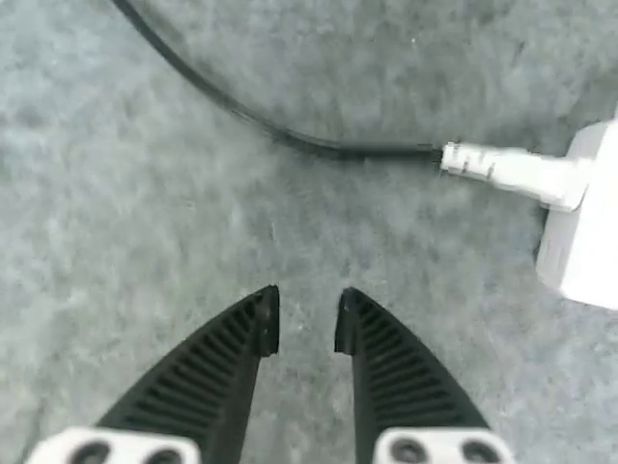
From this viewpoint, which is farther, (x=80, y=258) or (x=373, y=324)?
(x=80, y=258)

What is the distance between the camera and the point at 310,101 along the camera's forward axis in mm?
136

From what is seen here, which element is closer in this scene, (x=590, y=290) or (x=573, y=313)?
(x=590, y=290)

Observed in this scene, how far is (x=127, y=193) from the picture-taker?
14.5 centimetres

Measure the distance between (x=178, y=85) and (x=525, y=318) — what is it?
5.54 inches

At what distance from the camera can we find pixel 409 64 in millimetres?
134

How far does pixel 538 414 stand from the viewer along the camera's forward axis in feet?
0.55

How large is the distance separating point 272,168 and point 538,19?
91 mm

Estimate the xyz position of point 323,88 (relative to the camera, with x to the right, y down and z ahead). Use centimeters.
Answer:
(0.6, -4.3, 13.5)

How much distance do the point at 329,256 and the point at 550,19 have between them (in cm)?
9.9

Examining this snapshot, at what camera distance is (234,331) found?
0.11 meters

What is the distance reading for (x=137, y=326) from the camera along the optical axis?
0.16 m

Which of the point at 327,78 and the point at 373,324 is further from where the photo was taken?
the point at 327,78

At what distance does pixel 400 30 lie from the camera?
0.431 ft

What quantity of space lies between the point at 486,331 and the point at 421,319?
0.02m

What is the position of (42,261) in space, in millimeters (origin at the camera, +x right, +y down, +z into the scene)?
(-90, 12, 152)

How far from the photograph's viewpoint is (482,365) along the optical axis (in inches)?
6.33
